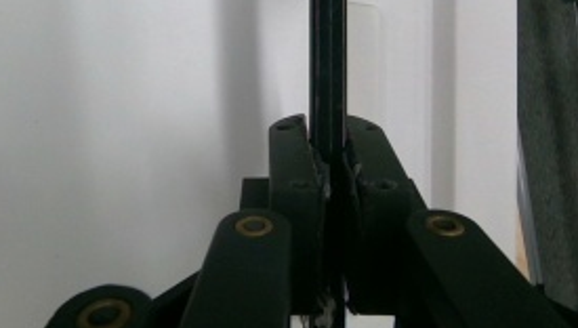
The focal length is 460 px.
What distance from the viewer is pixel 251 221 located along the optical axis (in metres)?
0.075

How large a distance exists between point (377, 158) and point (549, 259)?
1.463 meters

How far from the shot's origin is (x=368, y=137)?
0.317ft

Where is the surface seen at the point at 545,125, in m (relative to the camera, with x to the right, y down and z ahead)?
(0.740, -0.114, 1.314)

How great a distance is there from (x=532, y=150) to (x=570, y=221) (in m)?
0.256

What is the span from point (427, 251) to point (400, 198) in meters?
0.013

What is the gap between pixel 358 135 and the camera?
3.82 inches

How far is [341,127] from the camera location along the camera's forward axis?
93 mm

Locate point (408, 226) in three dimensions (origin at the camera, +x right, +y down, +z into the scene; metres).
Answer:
(0.019, 0.010, 0.074)

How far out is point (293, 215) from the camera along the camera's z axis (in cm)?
7.9

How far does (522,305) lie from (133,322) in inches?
1.89

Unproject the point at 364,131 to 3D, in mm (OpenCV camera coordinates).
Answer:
(16, -7, 99)

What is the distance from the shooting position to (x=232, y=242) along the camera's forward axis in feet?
0.228

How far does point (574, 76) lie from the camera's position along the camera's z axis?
1353 mm

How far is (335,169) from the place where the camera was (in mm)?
94

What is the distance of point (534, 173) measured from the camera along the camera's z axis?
1302mm

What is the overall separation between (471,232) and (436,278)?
1.4cm
